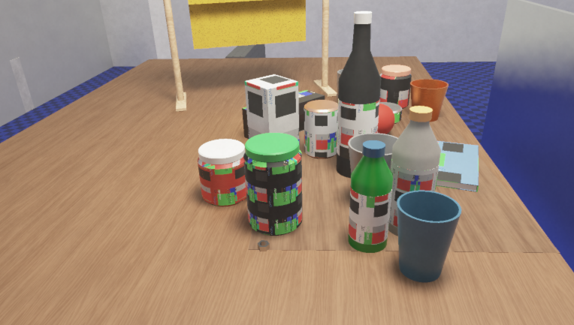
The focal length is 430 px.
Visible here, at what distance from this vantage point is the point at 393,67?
3.847 ft

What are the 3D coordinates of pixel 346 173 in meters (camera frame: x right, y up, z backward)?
(0.116, -0.022, -0.834)

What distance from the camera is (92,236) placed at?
0.679 m

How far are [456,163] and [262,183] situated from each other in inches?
17.04

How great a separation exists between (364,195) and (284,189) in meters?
0.117

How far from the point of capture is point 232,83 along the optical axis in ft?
4.853

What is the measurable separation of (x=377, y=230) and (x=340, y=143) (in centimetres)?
25.1

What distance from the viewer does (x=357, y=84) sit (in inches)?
29.58

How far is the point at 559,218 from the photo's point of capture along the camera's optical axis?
123.5 cm

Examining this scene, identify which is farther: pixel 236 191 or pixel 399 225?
pixel 236 191

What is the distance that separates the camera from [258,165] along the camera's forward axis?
24.20 inches

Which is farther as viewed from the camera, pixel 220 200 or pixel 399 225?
pixel 220 200

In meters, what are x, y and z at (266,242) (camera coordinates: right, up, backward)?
(-0.031, -0.121, -0.641)

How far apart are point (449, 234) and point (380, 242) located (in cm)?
11.4

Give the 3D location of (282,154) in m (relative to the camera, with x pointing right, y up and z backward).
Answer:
(-0.007, 0.011, -0.609)

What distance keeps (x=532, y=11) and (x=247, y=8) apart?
950 mm

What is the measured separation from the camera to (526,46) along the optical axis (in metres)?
1.480

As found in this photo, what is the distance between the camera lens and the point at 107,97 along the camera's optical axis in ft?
4.505

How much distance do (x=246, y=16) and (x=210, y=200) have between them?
701 mm

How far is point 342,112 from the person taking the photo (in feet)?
2.591
